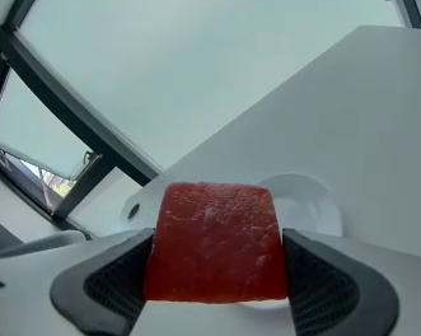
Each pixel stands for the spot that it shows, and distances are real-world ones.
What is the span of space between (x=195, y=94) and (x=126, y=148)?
42.0 centimetres

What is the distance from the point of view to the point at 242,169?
327 mm

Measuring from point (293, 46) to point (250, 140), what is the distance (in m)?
0.596

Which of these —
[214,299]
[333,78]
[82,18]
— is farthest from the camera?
[82,18]

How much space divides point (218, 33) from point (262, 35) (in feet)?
0.597

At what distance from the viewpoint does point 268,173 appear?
27.5 cm

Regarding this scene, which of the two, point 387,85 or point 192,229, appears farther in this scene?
point 387,85

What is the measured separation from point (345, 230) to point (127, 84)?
871 mm

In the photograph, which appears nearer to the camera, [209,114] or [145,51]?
[145,51]

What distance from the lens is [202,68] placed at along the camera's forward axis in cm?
71.5

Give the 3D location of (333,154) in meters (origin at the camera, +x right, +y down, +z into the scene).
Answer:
(0.151, -0.012, 0.212)

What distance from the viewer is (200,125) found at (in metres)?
0.869

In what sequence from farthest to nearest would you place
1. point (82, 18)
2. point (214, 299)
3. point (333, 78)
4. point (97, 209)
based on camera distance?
point (97, 209), point (82, 18), point (333, 78), point (214, 299)

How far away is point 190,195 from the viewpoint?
111 mm

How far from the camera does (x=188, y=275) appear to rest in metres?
0.091

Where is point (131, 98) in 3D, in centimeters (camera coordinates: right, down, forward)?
(-35.6, -30.0, 78.5)

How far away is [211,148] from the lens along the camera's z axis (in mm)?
466

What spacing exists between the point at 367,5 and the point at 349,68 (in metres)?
0.742

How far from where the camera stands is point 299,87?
1.175 feet

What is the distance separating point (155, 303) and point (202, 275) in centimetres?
23.2

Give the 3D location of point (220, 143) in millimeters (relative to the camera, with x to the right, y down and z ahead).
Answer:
(24, -58, 450)

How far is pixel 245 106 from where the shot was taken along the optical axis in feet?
2.672

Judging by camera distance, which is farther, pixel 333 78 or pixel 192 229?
pixel 333 78
